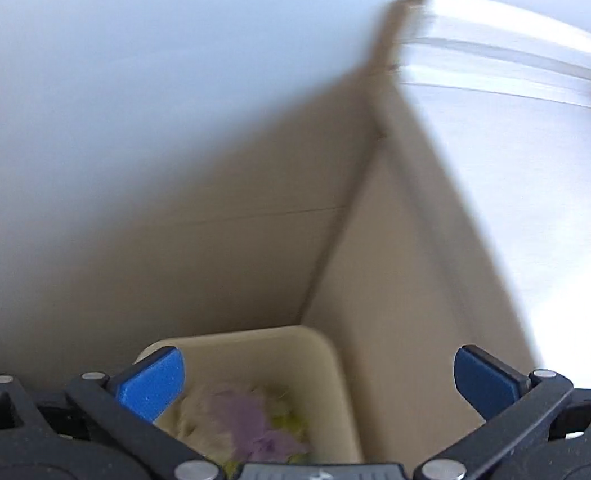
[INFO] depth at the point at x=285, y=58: 26.1 cm
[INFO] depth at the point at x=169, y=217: 37.9 cm
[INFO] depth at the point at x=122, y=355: 66.6 cm
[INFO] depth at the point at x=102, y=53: 22.1 cm
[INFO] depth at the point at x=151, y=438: 6.8 cm
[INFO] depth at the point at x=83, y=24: 19.9 cm
